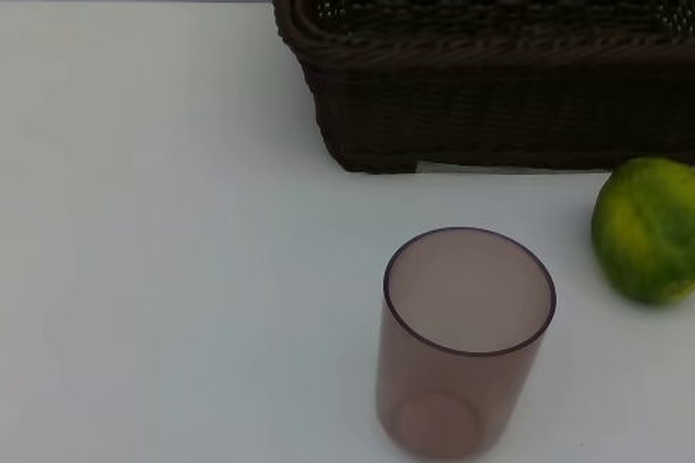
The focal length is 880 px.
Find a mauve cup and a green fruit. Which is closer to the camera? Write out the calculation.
Mauve cup: at (469, 297), depth ≈ 36.8 cm
Green fruit: at (657, 222), depth ≈ 43.0 cm
Comparison: 36.8 < 43.0
Closer: mauve cup
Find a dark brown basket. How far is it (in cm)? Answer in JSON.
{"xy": [501, 83], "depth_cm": 46.2}
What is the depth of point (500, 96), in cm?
47.1
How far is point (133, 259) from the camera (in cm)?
48.4
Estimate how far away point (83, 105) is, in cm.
56.5
